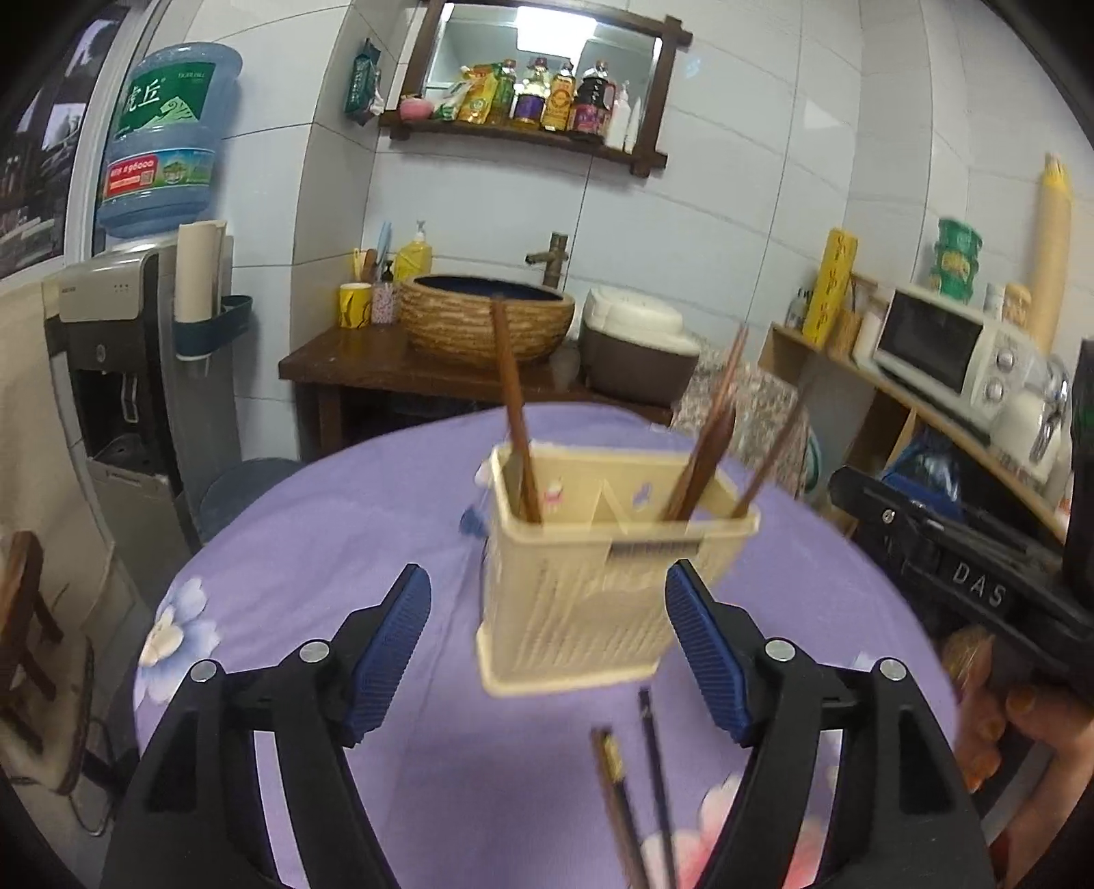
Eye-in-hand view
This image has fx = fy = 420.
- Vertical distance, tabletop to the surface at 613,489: 12.7 cm
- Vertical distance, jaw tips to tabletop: 17.1 cm
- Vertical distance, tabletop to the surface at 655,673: 0.0 cm
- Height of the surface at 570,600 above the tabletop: 10.4 cm
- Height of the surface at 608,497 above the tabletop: 12.4 cm
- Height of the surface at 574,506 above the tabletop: 11.6 cm
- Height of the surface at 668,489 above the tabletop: 12.8 cm
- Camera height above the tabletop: 26.7 cm
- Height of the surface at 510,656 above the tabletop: 4.6 cm
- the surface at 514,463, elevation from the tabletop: 14.6 cm
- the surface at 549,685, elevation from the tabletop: 0.0 cm
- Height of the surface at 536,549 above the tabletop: 14.1 cm
